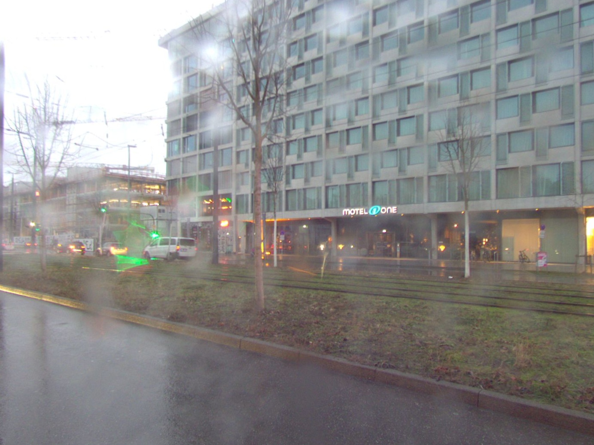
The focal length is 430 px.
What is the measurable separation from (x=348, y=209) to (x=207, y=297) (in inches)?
1381

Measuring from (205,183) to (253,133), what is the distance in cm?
5711

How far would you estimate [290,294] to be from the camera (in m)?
10.2

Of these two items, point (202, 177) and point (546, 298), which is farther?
point (202, 177)

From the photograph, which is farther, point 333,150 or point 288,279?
point 333,150

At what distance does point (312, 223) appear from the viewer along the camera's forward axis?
4996 centimetres

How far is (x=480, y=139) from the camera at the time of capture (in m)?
16.4

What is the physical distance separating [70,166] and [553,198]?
106 feet

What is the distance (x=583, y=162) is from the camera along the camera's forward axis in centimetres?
3165

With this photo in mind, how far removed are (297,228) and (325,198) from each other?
6.63 meters

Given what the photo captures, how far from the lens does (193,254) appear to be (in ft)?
106

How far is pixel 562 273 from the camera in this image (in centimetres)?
2639

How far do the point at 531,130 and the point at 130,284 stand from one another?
3244cm

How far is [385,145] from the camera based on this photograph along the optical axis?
41773 millimetres

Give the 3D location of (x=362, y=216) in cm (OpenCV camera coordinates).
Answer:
(655, -63, 4299)

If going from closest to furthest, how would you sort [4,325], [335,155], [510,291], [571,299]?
[4,325] → [571,299] → [510,291] → [335,155]

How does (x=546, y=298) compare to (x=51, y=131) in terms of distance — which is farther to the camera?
(x=51, y=131)

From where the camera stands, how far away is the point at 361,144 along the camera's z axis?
43.6 m

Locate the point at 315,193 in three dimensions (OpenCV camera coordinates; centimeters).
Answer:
(195, -305, 4683)

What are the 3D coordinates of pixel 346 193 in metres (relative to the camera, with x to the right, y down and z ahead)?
(5.14, -2.96, 44.78)

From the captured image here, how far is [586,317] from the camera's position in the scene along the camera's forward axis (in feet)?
23.4

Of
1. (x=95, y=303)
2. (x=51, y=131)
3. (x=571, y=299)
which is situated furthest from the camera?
(x=51, y=131)

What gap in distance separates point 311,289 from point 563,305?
570 centimetres
